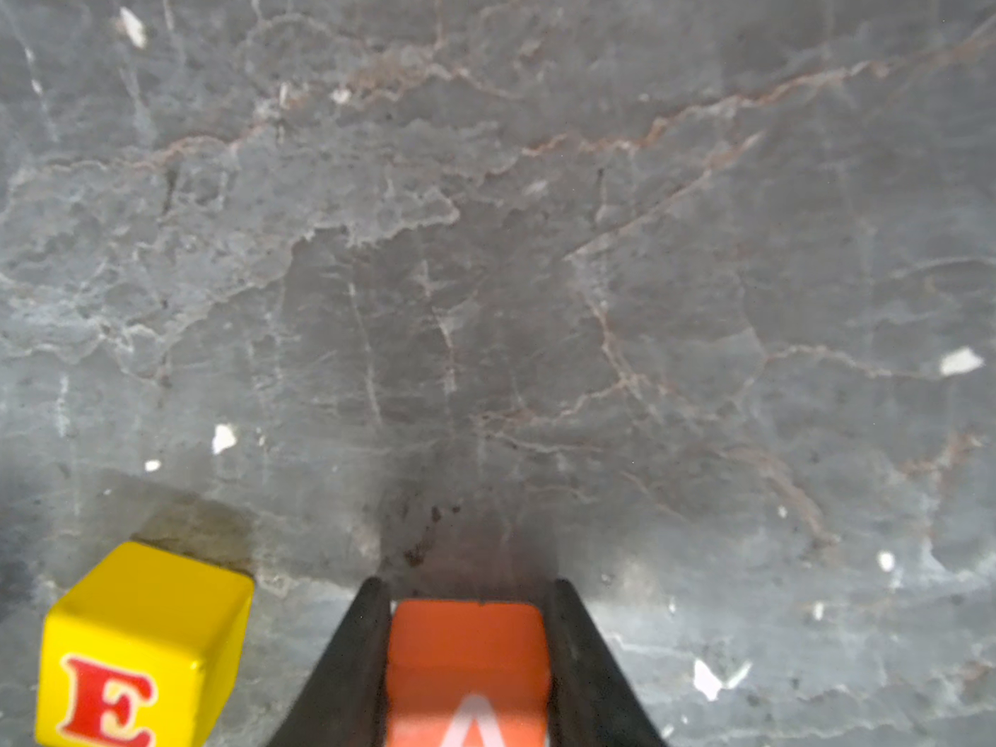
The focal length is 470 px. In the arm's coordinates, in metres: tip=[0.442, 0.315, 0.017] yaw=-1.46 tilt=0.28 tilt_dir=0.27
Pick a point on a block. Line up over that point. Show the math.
Block: at (143, 633)
Going straight down, the gripper lands at: (478, 599)
Gap right in the image: about -0.058 m
Gap up in the image: about 0.002 m
Image right, in the arm's axes = (cos(yaw), sin(yaw)) = (cos(-1.46), sin(-1.46)) = (0.111, -0.994)
Image up, in the arm's axes = (-sin(yaw), cos(yaw)) = (0.994, 0.111)
Move = gap right * image right + gap up * image up = -0.058 * (0.111, -0.994) + 0.002 * (0.994, 0.111) = (-0.004, 0.058) m
New position = tip + move = (0.442, 0.315) + (-0.004, 0.058) = (0.438, 0.373) m
Length of the move = sqrt((-0.004)^2 + 0.058^2) = 0.058 m
Already lined up (within 0.02 m)? 0.058 >= 0.02, so no
